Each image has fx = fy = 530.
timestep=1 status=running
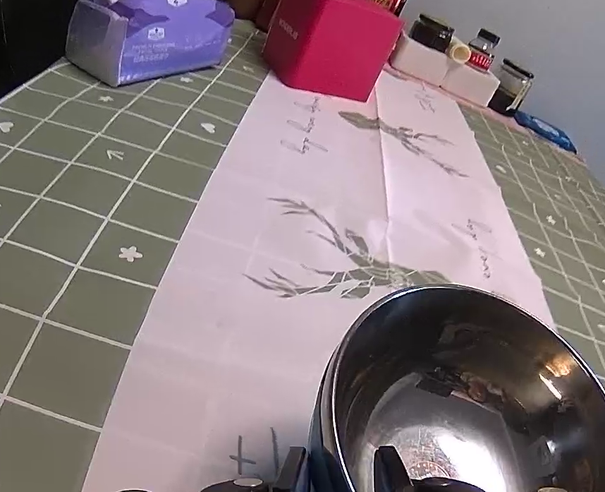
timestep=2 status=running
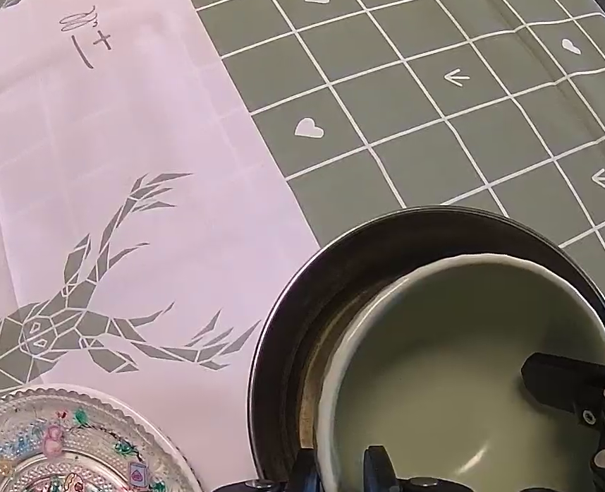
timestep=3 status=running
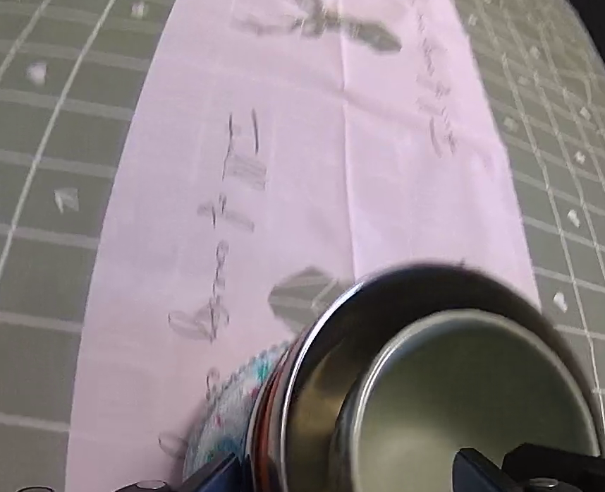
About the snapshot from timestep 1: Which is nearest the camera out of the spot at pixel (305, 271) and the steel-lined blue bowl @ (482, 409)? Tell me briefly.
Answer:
The steel-lined blue bowl @ (482, 409) is closest.
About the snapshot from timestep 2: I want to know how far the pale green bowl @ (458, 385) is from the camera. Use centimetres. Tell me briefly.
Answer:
Estimated at 15.3 cm.
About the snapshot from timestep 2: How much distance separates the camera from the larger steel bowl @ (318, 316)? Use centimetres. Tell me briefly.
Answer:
That's 14.8 cm.
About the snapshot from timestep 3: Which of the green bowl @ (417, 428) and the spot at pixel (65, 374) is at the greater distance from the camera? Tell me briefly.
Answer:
The more distant is the spot at pixel (65, 374).
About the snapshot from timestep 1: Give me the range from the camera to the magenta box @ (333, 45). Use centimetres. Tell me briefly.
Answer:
About 58.8 cm from the camera.
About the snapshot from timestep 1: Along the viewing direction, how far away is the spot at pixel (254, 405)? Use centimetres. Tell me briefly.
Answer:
24.4 cm or so.
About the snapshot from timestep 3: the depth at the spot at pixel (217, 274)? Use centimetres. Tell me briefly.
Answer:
Approximately 27.4 cm.
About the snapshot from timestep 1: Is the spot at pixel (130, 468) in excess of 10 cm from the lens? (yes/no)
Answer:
yes
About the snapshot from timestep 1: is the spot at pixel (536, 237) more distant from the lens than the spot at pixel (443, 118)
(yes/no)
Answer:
no
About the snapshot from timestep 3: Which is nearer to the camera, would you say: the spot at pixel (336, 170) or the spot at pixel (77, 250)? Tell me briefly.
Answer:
It's the spot at pixel (77, 250).
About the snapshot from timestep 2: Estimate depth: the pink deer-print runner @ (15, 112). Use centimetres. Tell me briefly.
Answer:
29.5 cm, roughly.
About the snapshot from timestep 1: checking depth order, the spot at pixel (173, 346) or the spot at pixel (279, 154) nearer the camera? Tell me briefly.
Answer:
The spot at pixel (173, 346) sits closer.
